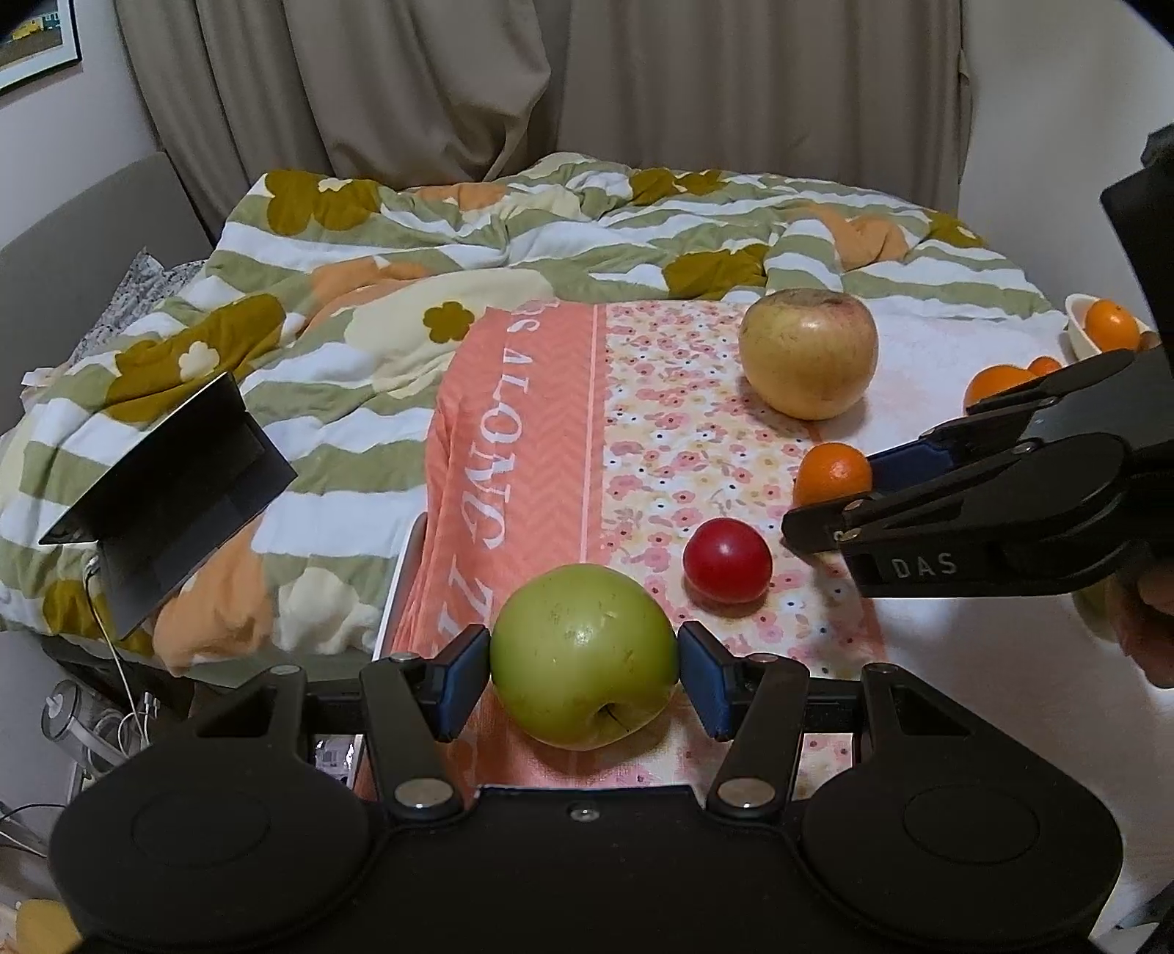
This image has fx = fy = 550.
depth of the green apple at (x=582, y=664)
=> That's 5.1 inches.
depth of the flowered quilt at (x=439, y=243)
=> That's 33.0 inches.
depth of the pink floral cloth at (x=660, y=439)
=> That's 10.4 inches.
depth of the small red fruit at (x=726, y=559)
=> That's 7.5 inches.
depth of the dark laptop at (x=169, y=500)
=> That's 21.2 inches.
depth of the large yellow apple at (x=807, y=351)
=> That's 9.0 inches.
